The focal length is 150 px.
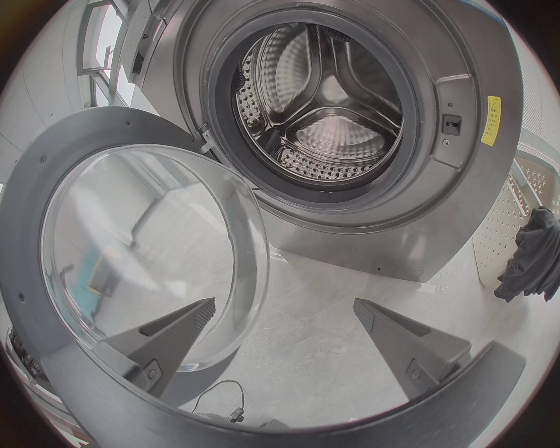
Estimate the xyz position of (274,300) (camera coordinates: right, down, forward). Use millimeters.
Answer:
(-22, 293, 539)

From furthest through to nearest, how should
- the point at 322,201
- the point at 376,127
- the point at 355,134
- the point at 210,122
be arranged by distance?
the point at 355,134 → the point at 376,127 → the point at 322,201 → the point at 210,122

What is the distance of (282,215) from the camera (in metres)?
0.38

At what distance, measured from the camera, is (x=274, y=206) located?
36.0 centimetres

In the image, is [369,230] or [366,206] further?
[369,230]

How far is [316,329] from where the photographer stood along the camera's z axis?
416 mm

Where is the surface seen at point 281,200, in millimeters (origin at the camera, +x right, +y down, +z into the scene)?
(2, -51, 330)

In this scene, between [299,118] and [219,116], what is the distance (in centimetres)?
33.3

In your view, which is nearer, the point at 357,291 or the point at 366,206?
the point at 366,206

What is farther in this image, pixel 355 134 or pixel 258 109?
pixel 258 109

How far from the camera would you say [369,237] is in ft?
0.94

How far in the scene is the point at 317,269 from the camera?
1.791 ft

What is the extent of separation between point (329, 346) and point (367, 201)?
16.93 inches

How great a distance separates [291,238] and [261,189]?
20.4 centimetres

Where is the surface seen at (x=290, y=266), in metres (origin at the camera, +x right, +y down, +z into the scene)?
(0.042, 0.172, 0.604)

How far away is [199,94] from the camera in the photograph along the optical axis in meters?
0.17

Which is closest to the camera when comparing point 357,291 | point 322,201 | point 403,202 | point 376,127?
point 403,202

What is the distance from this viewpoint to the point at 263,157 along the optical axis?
331mm

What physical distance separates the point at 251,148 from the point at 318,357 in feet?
1.95

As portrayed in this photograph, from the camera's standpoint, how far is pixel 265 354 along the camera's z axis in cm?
41.8

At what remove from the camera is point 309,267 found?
565 millimetres

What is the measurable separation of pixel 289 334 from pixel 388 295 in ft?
1.13

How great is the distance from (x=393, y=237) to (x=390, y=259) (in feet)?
0.33
